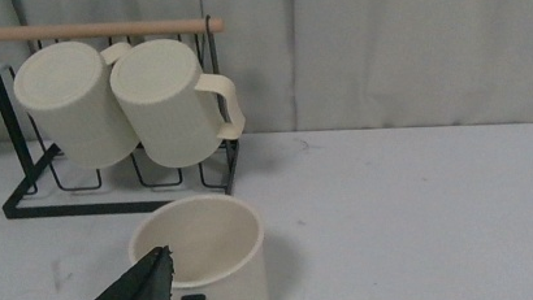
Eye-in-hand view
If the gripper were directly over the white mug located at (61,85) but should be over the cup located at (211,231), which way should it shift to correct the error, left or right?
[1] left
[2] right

2

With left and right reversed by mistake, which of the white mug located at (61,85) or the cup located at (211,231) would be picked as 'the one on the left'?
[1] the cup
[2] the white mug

1

